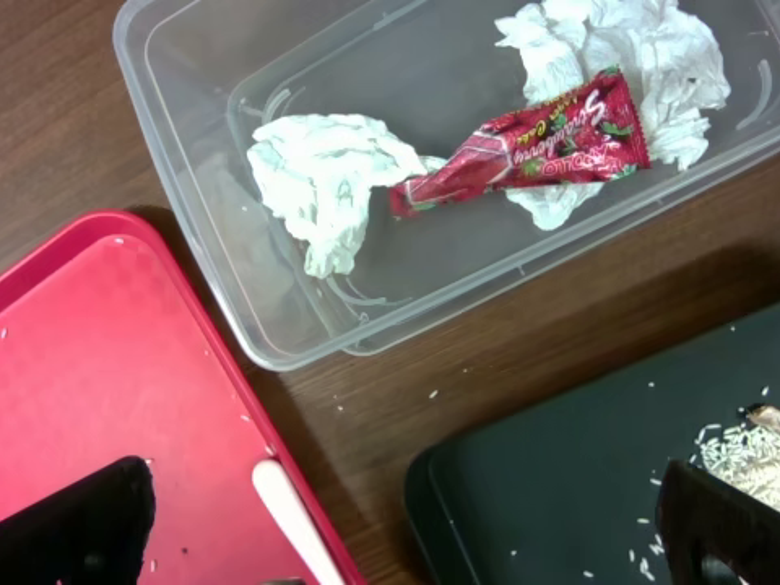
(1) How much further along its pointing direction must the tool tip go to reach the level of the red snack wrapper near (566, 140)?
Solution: Close to 8.2 inches.
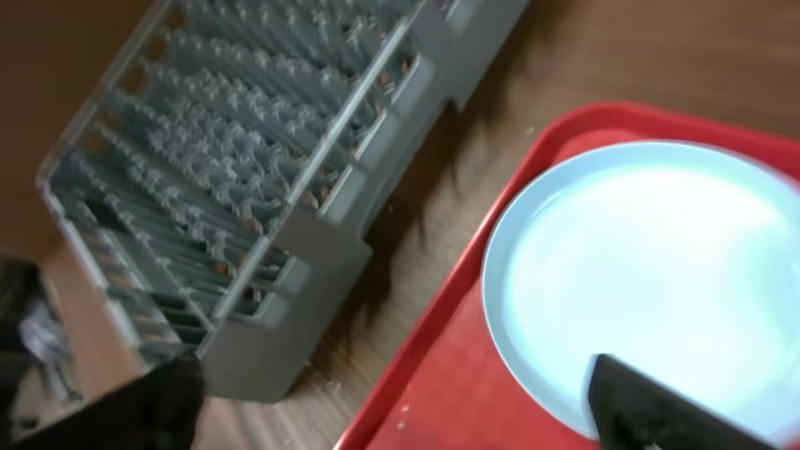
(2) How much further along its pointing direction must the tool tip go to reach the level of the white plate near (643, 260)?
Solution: Close to 6.1 inches.
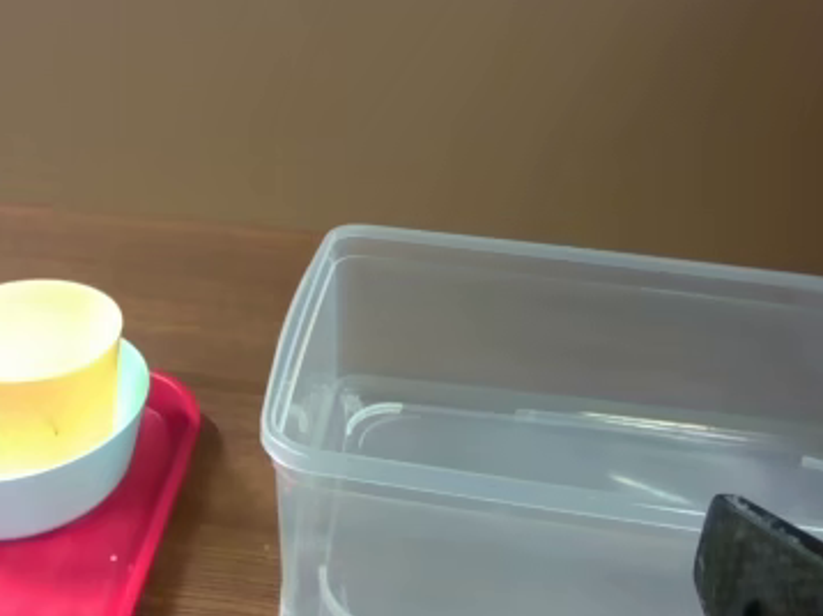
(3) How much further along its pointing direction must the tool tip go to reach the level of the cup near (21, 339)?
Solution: Close to 7.9 inches.
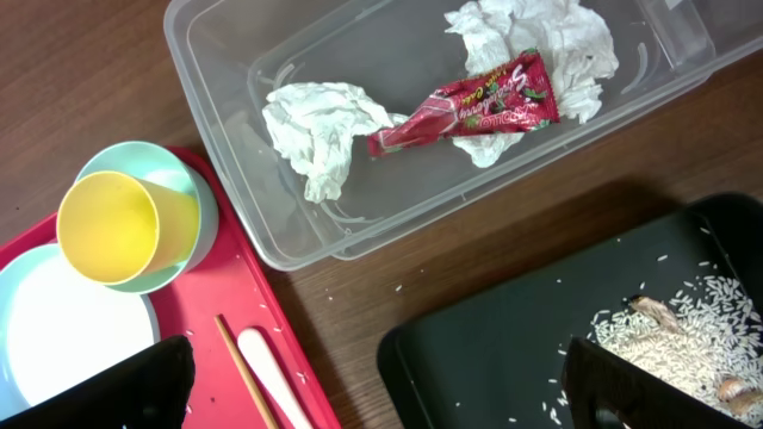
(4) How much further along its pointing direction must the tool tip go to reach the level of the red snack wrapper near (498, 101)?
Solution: Close to 8.2 inches.
